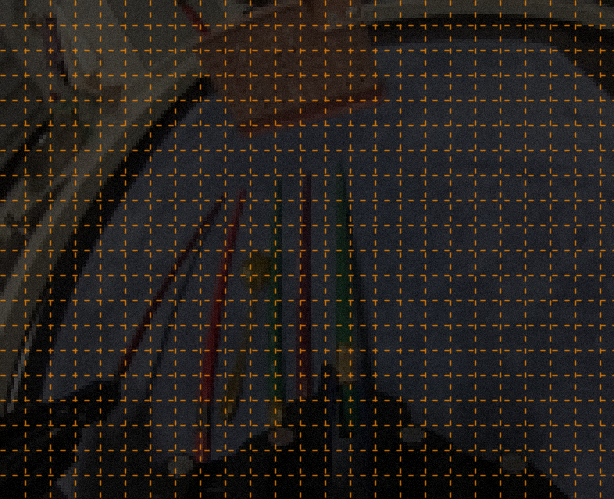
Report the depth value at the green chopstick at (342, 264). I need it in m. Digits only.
0.190

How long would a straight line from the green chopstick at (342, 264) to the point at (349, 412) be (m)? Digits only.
0.097

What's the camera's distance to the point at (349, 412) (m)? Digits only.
0.105

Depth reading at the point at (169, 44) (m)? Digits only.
0.807

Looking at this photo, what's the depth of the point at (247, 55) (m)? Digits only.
0.304

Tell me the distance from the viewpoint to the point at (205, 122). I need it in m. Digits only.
0.500

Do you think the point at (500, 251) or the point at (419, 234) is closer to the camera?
point at (500, 251)

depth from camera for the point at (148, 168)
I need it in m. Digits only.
0.477

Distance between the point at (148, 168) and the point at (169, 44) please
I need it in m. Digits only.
0.636

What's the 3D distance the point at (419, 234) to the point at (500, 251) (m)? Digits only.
0.056

